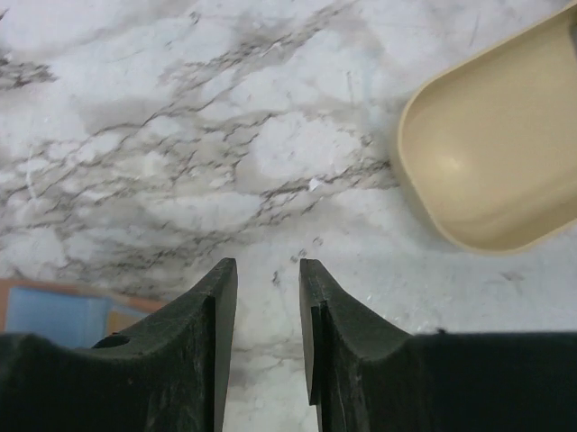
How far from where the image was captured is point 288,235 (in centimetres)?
25.3

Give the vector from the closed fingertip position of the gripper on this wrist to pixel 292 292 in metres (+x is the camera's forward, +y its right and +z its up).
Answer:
(0.105, 0.010, -0.031)

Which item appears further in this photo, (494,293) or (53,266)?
(53,266)

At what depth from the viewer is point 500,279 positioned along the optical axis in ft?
0.800

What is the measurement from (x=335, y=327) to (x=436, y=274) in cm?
18.5

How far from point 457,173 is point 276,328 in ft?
0.496

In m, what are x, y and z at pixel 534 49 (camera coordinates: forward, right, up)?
(0.233, 0.147, 0.100)

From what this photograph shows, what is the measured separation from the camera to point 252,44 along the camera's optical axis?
0.820 feet

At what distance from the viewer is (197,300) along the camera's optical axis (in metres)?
0.100

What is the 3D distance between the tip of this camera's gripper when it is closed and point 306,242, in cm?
10.5

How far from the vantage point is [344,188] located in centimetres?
24.9

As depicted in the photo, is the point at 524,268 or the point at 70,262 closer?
the point at 524,268

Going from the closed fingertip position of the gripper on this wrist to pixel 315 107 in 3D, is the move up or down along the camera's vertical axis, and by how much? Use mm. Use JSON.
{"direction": "up", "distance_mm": 88}

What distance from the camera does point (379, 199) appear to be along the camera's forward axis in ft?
0.812

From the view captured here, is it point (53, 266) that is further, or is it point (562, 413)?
point (53, 266)

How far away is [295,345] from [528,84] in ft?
0.714

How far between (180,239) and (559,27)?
10.42 inches

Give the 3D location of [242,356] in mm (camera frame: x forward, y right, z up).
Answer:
(257, -30, -93)

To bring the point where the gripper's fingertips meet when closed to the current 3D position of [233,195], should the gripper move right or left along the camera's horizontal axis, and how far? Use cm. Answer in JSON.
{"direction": "left", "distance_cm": 2.9}

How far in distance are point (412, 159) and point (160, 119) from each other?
0.538 feet

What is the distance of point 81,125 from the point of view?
26.0 centimetres

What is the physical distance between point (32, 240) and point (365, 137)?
0.770 ft

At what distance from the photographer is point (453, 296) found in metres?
0.246

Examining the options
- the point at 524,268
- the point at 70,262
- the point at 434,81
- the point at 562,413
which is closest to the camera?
the point at 562,413

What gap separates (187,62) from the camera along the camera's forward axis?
0.253 meters

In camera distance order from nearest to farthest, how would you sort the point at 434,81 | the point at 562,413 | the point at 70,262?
1. the point at 562,413
2. the point at 434,81
3. the point at 70,262

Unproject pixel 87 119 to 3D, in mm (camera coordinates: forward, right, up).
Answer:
(260, -135, 65)
